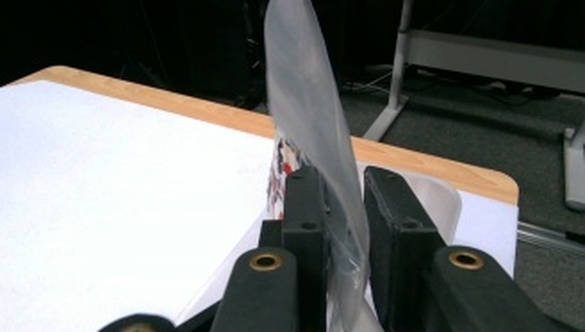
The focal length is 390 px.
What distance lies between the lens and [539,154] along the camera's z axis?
59.95 inches

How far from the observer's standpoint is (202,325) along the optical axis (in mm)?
65

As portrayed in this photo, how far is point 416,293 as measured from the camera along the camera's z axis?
7.6 cm

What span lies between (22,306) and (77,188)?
0.144 m

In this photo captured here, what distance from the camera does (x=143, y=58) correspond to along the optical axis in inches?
62.33

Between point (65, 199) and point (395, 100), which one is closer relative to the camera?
point (65, 199)

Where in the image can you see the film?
(305,91)

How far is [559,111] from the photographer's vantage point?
5.815 ft

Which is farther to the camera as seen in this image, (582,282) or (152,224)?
(582,282)

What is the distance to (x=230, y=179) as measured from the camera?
0.428 m

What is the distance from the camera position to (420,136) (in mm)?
1644

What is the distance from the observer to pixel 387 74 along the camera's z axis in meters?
2.007

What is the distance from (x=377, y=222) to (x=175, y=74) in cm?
178.4

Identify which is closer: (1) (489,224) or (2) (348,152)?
(2) (348,152)

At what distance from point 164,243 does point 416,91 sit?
181.9cm

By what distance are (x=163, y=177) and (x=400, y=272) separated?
1.297 ft

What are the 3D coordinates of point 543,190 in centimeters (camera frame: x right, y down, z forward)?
(90.6, 8.7, 135.7)

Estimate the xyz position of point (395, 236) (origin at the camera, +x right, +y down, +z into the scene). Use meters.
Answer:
(0.020, 0.014, 0.074)
